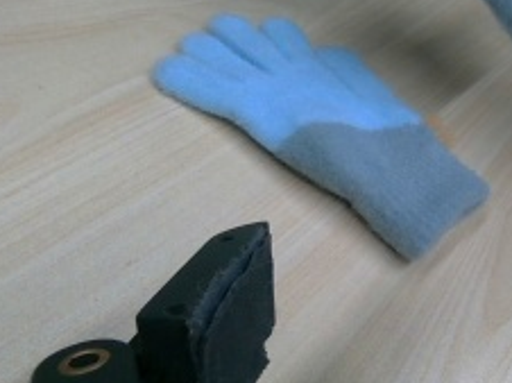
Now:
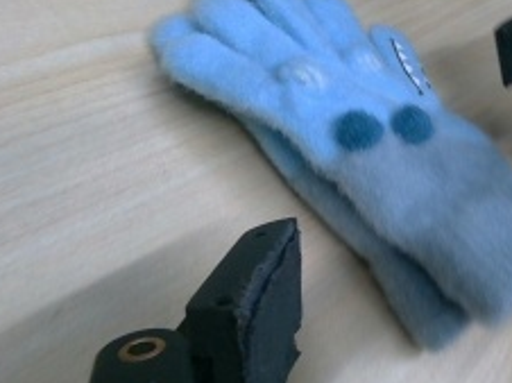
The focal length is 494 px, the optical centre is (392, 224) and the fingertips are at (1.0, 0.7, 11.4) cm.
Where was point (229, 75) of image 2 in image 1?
[211, 92]
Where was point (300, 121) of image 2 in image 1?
[262, 119]
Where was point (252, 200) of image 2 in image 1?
[251, 175]
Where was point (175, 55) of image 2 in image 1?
[172, 84]
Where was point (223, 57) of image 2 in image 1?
[204, 80]
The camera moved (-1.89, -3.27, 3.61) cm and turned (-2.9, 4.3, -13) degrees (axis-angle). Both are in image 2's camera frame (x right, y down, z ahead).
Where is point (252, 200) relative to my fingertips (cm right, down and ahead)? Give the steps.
Match in image 1: (251, 175)
Lens distortion: small
Corrected for the turn = (251, 175) rotated by (2.9, -4.3, 13) degrees = (227, 113)
Shift in y = 113 - 200 = -87 px
Pixels from centre = 113 - 224 = -111 px
Depth = (focal length * move down - pixels from centre * move ahead) / shift = (494 * (-3.27) - (-111) * 3.61) / (-87) = (-1615.38 - (-400.71)) / (-87) = -1214.67 / (-87) = 14.0 cm
Right of the camera = (x - centre x) * depth / focal length = (252 - 392) * 14.0 / 494 = -4.0 cm
Down from the camera = (y - centre y) * depth / focal length = (200 - 224) * 14.0 / 494 = -0.7 cm
From the fingertips = (right, down, depth) - fingertips = (-4.0, -0.7, 14.0) - (1.0, 0.7, 11.4) = (-5.0, -1.4, 2.6) cm
Between the fingers? no
